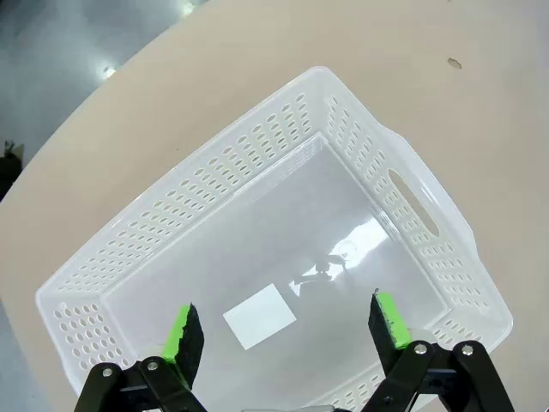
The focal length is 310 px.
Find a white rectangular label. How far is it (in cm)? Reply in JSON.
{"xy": [260, 317], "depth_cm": 23.8}
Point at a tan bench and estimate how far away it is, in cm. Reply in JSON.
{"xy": [412, 51], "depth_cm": 24.9}
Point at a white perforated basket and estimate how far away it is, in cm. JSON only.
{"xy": [256, 145], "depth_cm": 21.0}
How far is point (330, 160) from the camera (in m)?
0.247
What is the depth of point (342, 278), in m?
0.233
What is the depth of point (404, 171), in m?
0.169
